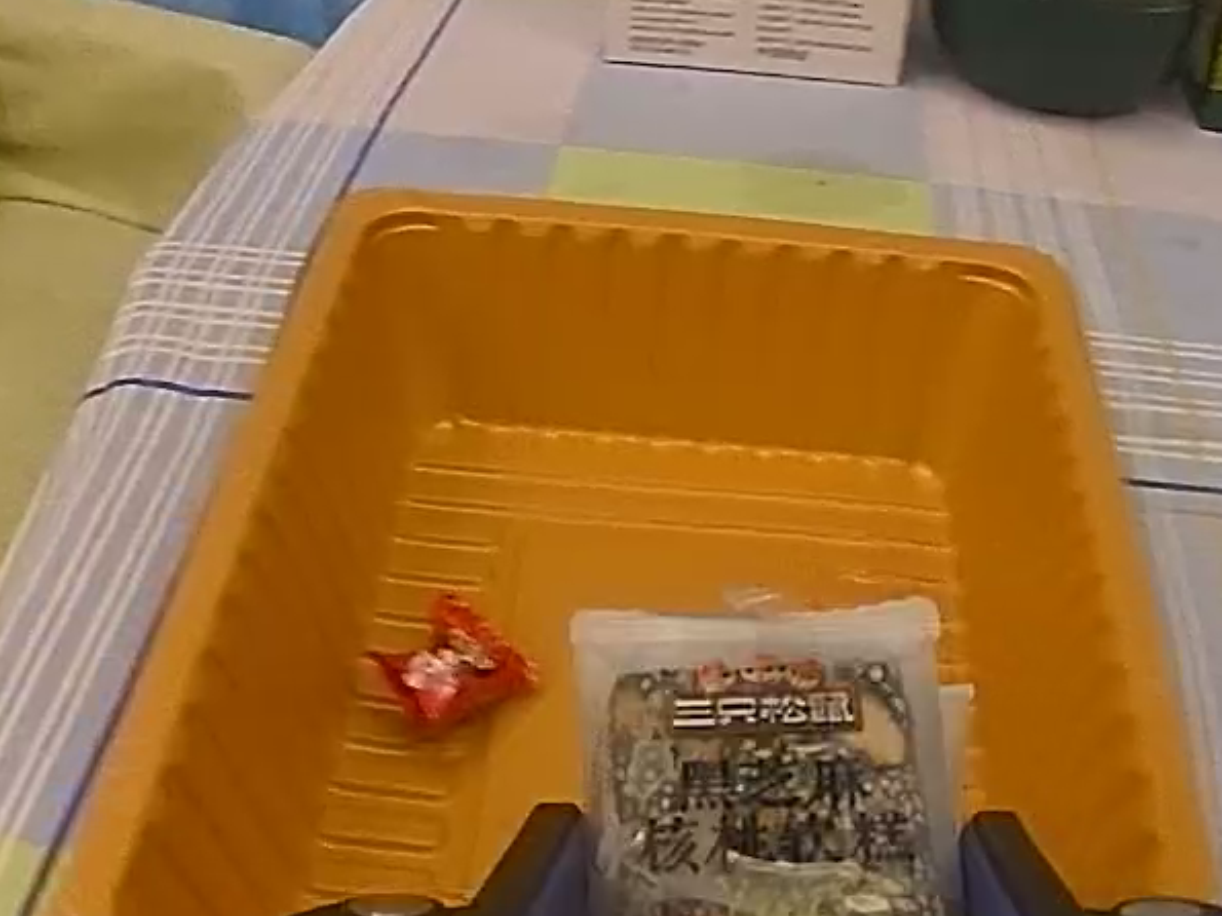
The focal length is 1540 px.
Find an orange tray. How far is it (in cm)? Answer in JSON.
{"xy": [530, 407], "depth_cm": 45.4}
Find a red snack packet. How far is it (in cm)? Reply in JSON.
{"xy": [463, 666], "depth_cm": 35.9}
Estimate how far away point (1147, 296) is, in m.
0.556
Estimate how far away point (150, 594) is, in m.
0.389
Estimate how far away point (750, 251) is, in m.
0.436
